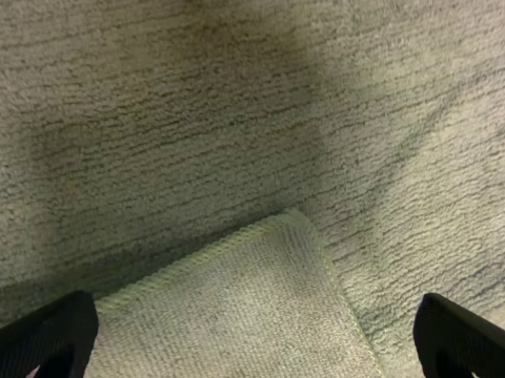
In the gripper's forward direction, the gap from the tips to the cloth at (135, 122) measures 5 centimeters.
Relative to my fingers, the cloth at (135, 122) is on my left.
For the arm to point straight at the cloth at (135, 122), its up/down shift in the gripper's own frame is 4 centimeters up.
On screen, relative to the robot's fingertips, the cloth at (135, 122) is higher.
